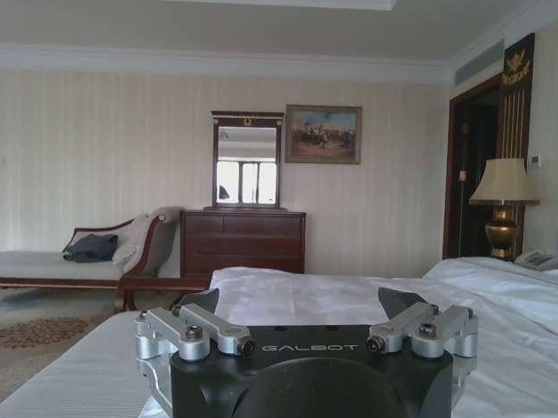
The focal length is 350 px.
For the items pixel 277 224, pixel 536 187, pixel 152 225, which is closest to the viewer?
pixel 536 187

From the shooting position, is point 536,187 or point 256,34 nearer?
point 536,187

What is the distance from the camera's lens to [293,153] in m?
3.650

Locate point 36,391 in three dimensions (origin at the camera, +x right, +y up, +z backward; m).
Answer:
(-0.664, -0.502, -0.947)

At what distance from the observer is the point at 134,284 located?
173.6cm

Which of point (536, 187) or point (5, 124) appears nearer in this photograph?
point (536, 187)

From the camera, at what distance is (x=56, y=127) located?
3542mm

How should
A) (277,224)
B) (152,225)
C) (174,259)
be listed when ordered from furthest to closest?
(174,259)
(277,224)
(152,225)

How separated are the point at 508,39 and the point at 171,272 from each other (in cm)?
364.5

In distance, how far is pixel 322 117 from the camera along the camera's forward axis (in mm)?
3653

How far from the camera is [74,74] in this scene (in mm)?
3539

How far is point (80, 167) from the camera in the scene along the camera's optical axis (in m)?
3.565

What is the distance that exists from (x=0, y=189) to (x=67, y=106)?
3.520ft

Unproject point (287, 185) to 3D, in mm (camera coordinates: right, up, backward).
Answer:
(88, 248, -3669)

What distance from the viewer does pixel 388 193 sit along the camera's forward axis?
370.8 cm

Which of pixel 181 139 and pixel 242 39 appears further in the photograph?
pixel 181 139

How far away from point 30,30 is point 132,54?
839 mm

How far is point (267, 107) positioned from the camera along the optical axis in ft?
11.933

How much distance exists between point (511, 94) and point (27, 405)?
337.8 centimetres

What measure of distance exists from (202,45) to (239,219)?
172.7 cm

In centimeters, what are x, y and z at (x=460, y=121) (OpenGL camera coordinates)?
(185.8, 89.9, -357.2)

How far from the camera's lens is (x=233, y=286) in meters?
1.484

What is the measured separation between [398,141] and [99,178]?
10.225ft
